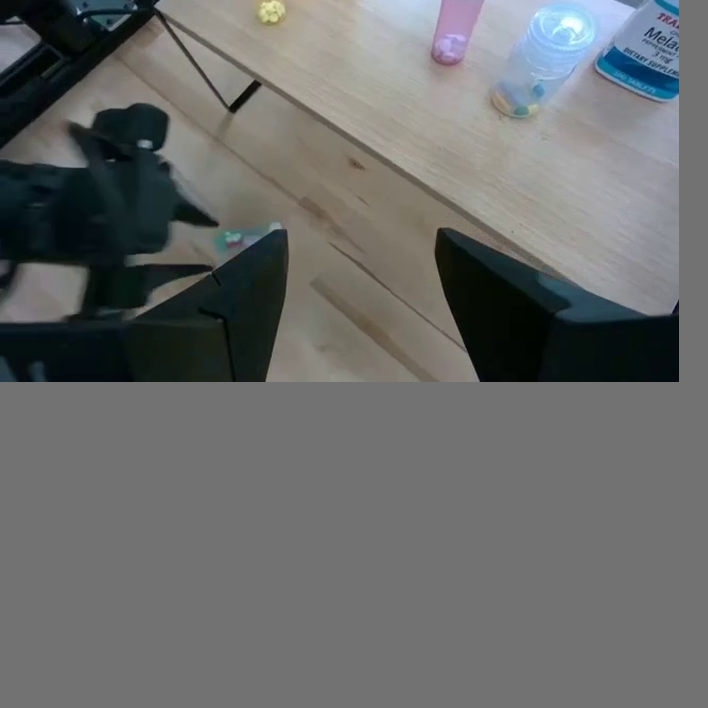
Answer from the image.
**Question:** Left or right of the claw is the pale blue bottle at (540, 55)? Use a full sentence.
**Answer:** With respect to the fingers, the pale blue bottle at (540, 55) is located on the right.

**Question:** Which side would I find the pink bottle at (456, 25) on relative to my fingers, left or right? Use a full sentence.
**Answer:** Relative to my fingers, the pink bottle at (456, 25) is on my right.

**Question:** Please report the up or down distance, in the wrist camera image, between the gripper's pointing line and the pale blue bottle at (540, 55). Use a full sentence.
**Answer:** Relative to where the jaws point in the wrist view, the pale blue bottle at (540, 55) is 5.8 cm up.

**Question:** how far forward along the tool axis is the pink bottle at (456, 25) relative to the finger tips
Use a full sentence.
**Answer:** For the fingertips to be even with the pink bottle at (456, 25), the arm must advance 13.2 cm.

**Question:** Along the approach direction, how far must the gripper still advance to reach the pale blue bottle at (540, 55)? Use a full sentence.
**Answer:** In the pointing direction, the distance still to close between the jaws and the pale blue bottle at (540, 55) is 9.0 cm.

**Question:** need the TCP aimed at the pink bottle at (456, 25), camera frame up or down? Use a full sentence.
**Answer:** To point straight at the pink bottle at (456, 25), the robot's hand shifts in its camera picture up.

